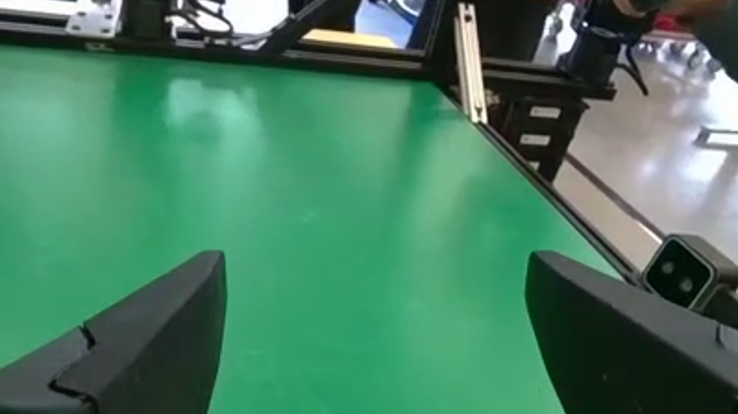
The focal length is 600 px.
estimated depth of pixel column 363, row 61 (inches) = 28.7
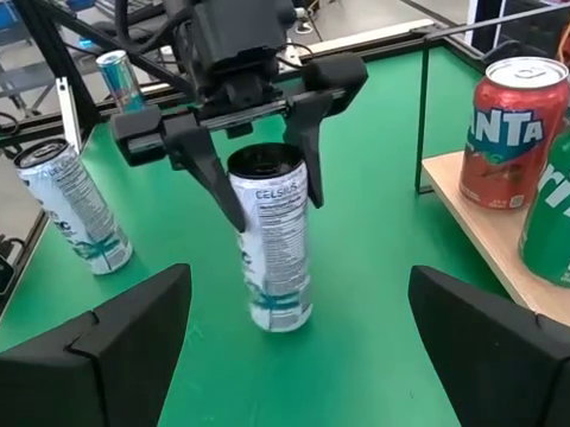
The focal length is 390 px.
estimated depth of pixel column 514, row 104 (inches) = 11.7
